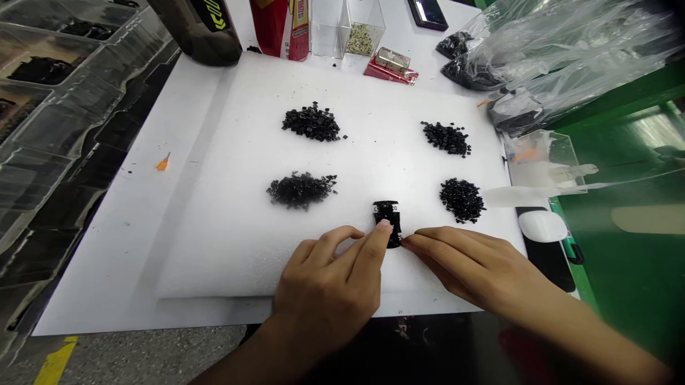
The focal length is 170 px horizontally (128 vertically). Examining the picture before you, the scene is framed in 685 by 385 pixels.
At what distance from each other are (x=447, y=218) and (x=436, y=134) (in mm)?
162

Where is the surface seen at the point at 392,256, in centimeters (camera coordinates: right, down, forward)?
(6.3, 9.7, 18.8)

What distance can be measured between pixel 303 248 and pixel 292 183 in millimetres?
85

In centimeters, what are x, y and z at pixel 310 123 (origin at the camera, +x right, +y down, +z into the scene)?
(-3.2, -11.1, 20.4)

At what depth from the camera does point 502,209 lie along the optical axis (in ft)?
0.79

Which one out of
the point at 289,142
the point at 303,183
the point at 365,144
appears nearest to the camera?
the point at 303,183

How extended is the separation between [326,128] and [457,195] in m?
0.20

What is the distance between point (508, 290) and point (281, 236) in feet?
0.62

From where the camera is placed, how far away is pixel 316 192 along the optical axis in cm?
18.5

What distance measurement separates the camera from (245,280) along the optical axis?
6.24 inches

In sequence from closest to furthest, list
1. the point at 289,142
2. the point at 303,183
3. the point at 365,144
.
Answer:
the point at 303,183 < the point at 289,142 < the point at 365,144

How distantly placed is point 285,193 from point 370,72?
30.7cm

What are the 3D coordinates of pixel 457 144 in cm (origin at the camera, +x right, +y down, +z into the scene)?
(18.0, -9.3, 24.7)

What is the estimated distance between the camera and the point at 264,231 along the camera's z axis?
17.0 centimetres

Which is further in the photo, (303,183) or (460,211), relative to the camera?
(460,211)

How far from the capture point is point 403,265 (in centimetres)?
18.7

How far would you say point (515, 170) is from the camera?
283 millimetres

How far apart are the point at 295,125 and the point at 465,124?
0.27 m

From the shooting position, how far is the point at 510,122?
27.1 centimetres

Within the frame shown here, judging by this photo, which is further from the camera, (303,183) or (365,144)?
(365,144)

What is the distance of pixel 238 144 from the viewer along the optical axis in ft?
0.63

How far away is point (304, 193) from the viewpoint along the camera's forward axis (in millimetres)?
180
